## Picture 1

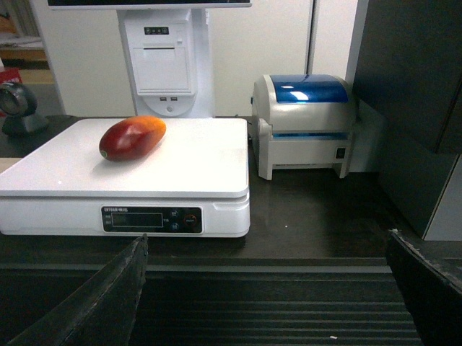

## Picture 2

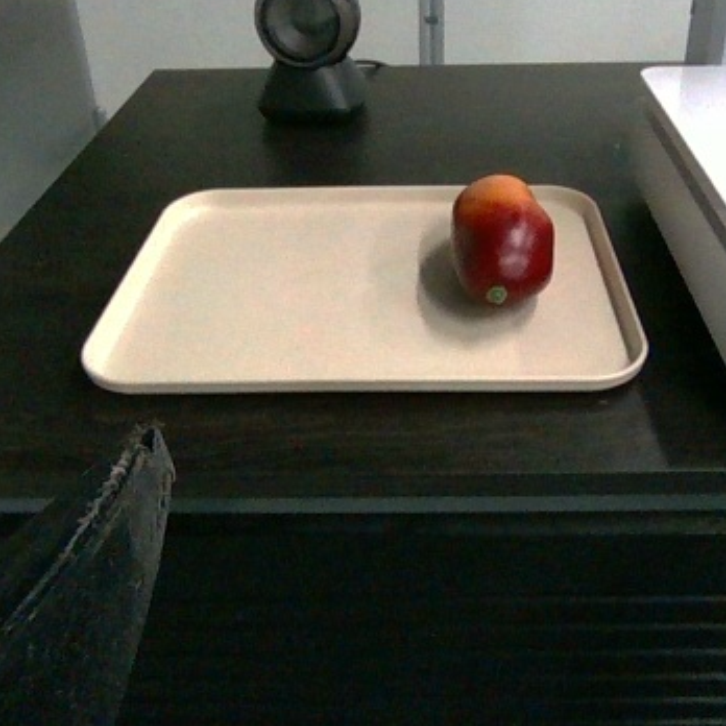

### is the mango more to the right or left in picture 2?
Right.

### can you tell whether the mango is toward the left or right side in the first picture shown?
Left.

